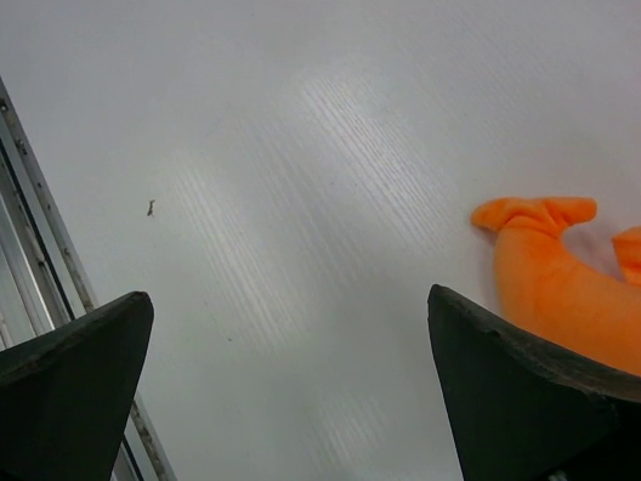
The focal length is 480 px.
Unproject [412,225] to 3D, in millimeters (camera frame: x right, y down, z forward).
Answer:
(56, -9, 298)

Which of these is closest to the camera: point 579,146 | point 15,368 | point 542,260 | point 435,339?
point 15,368

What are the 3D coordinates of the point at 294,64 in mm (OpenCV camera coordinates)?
(-19, -124, 338)

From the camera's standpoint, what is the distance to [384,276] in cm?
29.7

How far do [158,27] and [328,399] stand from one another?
31.0 cm

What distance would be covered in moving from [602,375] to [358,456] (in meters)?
0.229

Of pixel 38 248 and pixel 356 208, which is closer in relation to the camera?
pixel 356 208

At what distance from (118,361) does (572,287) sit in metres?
0.201

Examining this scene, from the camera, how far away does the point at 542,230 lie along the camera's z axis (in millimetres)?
247

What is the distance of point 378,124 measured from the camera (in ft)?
1.033

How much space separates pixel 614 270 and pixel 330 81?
0.208 metres

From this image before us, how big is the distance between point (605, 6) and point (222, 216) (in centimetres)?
27.3

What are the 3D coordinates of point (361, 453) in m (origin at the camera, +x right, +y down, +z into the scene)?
(0.024, 0.125, 0.282)

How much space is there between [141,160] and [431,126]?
0.213 meters

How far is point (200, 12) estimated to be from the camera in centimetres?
36.8

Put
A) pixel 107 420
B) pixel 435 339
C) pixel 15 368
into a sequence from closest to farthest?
pixel 15 368
pixel 107 420
pixel 435 339

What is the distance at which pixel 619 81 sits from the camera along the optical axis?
0.281 meters

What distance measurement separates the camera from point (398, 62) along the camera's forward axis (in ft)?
1.045

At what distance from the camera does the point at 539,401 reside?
7.9 cm

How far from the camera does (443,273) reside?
0.288 m

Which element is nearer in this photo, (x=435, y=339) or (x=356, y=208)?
(x=435, y=339)

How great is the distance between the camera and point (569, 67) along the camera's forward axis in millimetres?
290

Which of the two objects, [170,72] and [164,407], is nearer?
[164,407]
